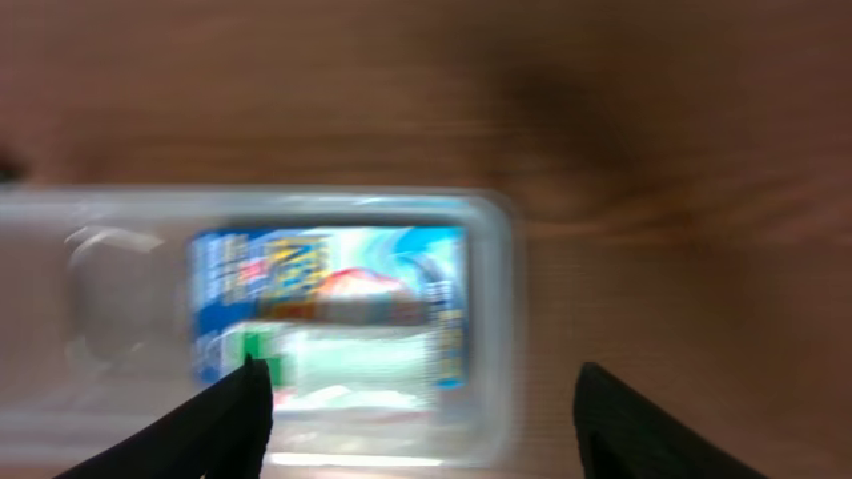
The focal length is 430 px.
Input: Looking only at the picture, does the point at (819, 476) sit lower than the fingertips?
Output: Yes
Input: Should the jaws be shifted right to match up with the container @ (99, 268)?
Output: No
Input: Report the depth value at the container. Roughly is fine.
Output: About 315 mm
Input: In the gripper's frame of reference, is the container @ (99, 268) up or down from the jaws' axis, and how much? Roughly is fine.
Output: 80 mm down
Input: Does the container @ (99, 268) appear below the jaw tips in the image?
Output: No
